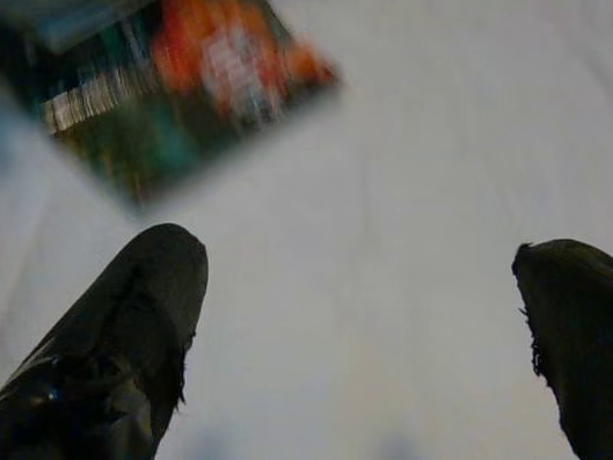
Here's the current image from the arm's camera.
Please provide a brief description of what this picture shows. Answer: Two dark gripper fingers extend over a pale surface, with a flat, multicoloured rectangular object partly visible at the upper left.
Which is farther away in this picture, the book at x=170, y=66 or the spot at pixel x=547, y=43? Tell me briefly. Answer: The spot at pixel x=547, y=43 is farther.
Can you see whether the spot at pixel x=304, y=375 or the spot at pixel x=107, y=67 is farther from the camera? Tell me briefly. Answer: Looks like the spot at pixel x=107, y=67.
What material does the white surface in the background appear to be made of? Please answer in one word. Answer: Fabric
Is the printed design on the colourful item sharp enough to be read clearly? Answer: No, it is too blurred to be read.
